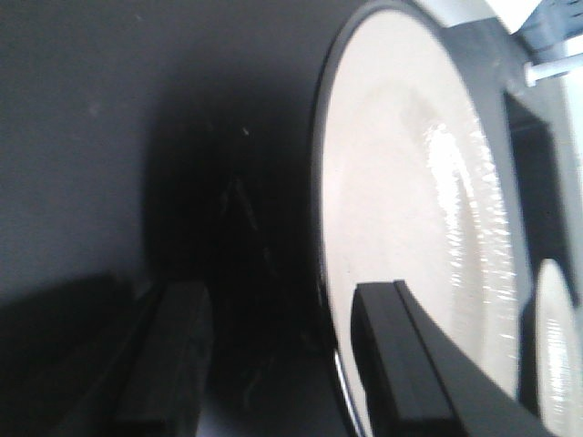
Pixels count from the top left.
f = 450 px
The picture puts point x=230, y=63 at a depth of 17.8 centimeters.
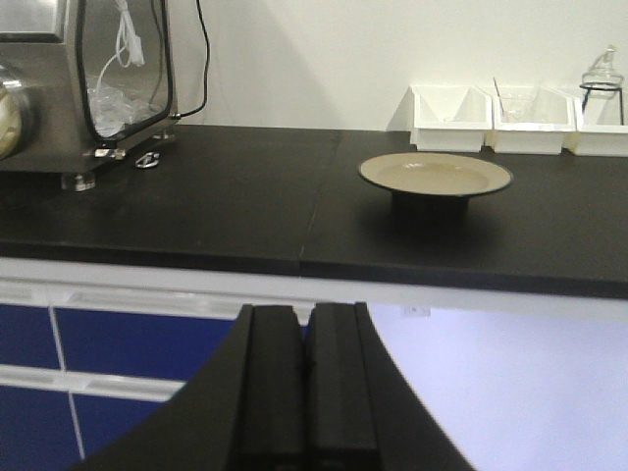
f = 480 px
The picture puts point x=496, y=41 at a depth of 114.4 centimeters.
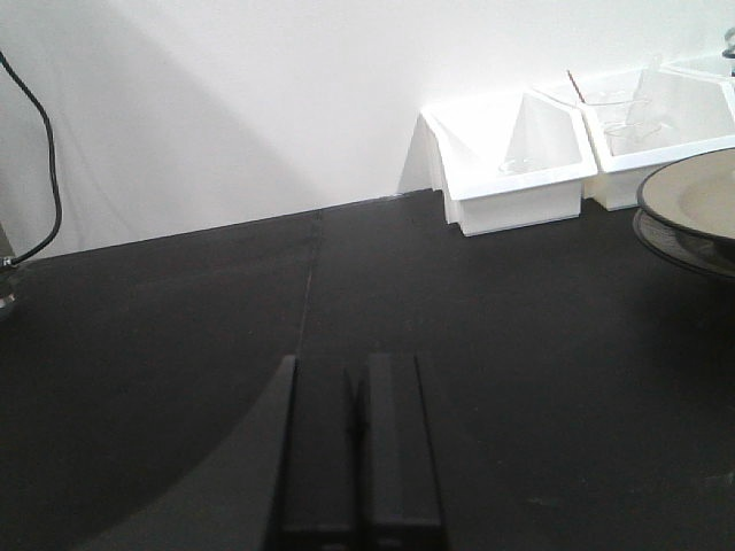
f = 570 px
The picture puts point x=557, y=390 at a depth of 37.8 centimeters.
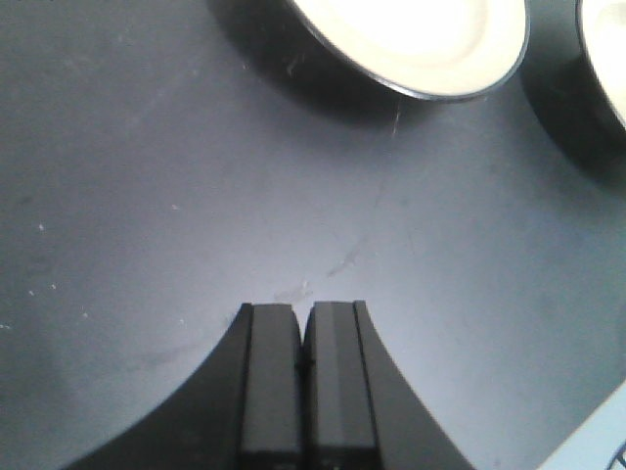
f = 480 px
The picture puts point x=349, y=447 at a depth of 7.6 centimeters.
